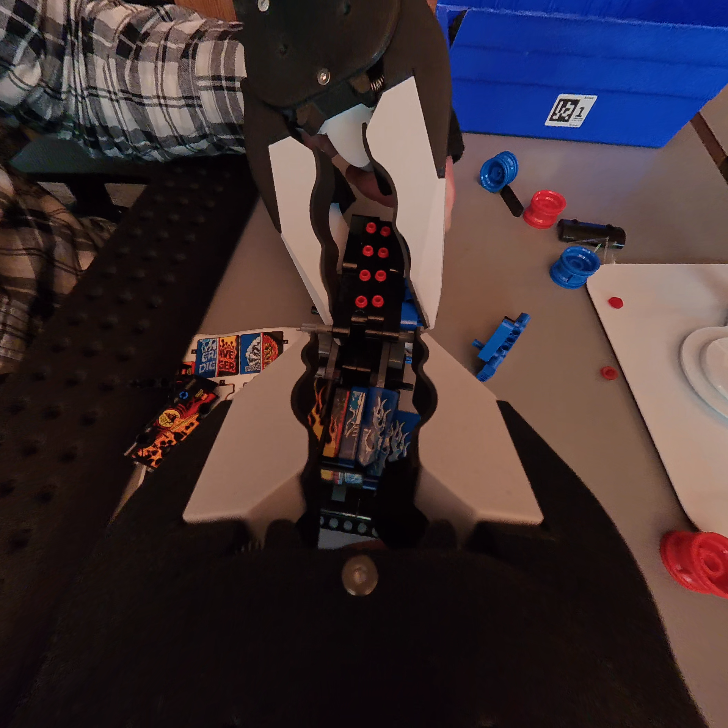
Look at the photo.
what's the real distance pixel column 484, row 648 to pixel column 197, row 48
Answer:
approximately 37.2 centimetres
Distance from camera: which is greater, pixel column 663, row 315 or pixel column 117, row 468?
Answer:
pixel column 663, row 315
Based on this photo, what's the distance between pixel column 430, row 19 and pixel column 443, row 391?
Answer:
approximately 14.3 centimetres
Now find how far pixel column 663, row 315 is from pixel column 237, row 363.
Answer:
approximately 34.6 centimetres
Which is farther from the spot the photo was taken from, pixel column 443, row 391 or pixel column 197, row 48?
Answer:
pixel column 197, row 48
